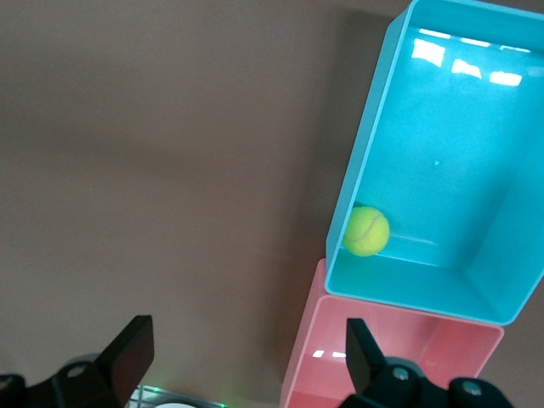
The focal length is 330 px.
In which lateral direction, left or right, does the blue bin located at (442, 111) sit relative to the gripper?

right

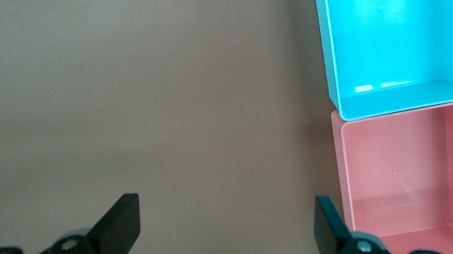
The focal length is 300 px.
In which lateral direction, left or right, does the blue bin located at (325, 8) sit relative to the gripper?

right

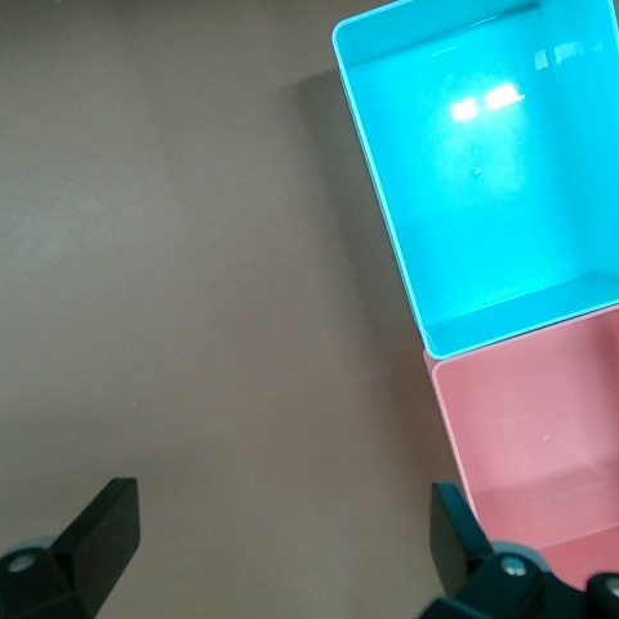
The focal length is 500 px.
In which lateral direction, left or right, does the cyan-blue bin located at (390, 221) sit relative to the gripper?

right

